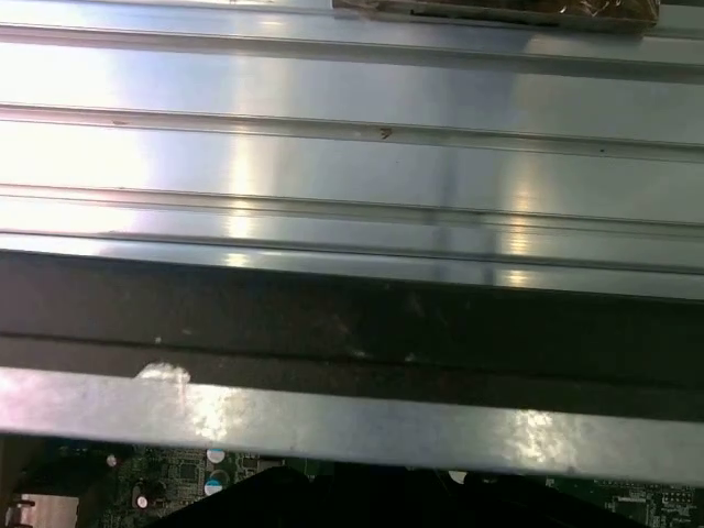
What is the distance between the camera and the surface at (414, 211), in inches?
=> 8.9
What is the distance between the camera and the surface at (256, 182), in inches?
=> 8.8
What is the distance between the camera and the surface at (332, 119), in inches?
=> 8.8
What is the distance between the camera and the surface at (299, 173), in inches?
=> 8.8
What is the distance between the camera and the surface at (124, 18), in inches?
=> 8.6
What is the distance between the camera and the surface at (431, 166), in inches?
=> 8.8
